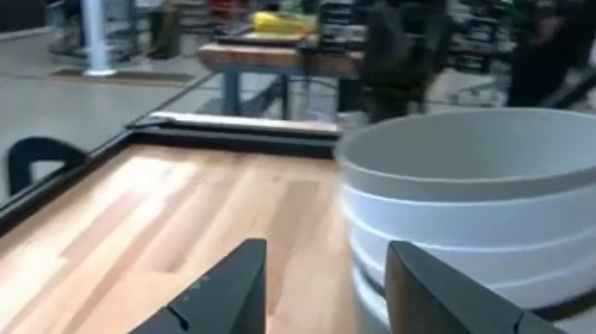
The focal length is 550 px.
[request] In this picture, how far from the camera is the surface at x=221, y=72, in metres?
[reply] 1.819
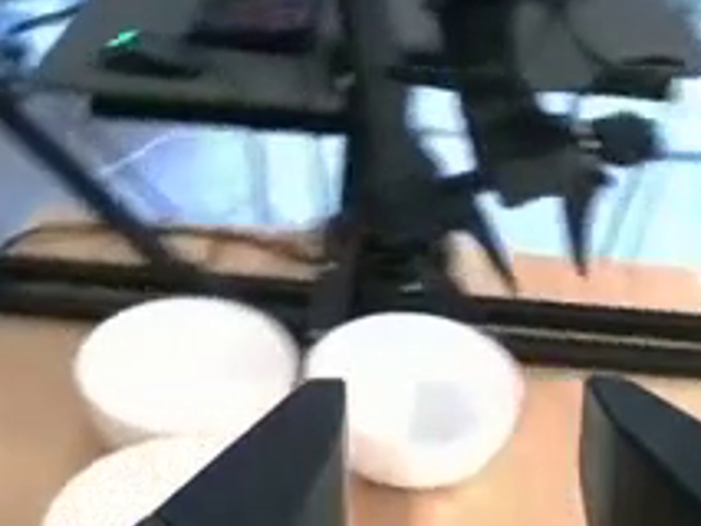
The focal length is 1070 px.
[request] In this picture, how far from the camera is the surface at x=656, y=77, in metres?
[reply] 1.220
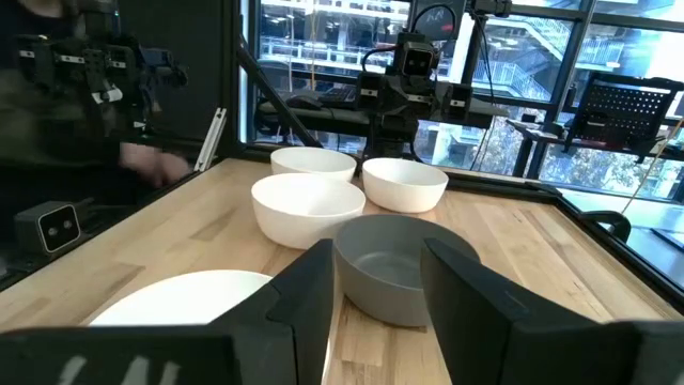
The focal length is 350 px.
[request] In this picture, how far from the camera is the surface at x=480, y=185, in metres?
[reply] 0.783
